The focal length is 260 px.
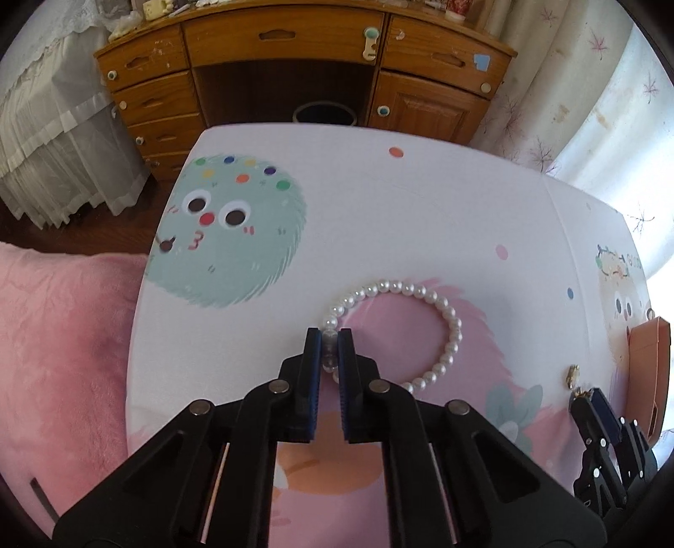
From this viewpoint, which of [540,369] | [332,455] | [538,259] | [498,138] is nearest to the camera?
[332,455]

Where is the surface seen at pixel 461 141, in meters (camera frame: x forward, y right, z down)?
(0.693, 0.425, -0.407)

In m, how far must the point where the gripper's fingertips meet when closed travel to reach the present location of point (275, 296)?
0.037

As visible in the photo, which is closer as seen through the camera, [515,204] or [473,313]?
[473,313]

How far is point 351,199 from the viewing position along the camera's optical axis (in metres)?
0.172

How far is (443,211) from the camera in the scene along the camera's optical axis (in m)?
0.175

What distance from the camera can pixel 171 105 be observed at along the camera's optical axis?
23.03 inches

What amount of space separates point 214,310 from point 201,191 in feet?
0.297

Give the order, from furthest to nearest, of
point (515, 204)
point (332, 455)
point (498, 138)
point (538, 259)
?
point (498, 138) → point (515, 204) → point (538, 259) → point (332, 455)

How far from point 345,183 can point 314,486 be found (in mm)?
192

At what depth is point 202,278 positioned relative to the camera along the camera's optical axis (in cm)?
14.2

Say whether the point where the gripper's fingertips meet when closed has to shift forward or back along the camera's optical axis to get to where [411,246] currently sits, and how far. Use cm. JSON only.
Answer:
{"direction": "forward", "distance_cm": 3.0}

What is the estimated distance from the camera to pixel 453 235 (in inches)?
6.59

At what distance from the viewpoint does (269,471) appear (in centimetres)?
4.4

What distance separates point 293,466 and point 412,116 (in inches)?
31.88

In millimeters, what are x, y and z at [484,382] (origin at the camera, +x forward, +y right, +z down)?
(127, 95, 72)

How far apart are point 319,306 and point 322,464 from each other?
0.089 metres

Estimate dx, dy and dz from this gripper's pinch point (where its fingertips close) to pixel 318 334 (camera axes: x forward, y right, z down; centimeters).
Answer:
(-1.6, -0.5, -0.4)

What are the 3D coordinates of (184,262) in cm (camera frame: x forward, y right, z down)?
(14.5, -9.1, -0.3)

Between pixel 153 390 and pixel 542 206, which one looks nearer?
pixel 153 390

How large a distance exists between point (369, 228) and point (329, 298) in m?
0.053

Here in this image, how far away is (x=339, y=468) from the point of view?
0.105m

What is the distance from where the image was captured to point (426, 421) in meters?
0.065

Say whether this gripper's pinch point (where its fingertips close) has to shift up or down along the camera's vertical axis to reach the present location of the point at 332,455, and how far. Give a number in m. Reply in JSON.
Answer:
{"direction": "down", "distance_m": 0.063}

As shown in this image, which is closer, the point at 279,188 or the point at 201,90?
the point at 279,188

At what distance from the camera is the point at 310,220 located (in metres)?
0.162

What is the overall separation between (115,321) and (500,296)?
1.442 ft
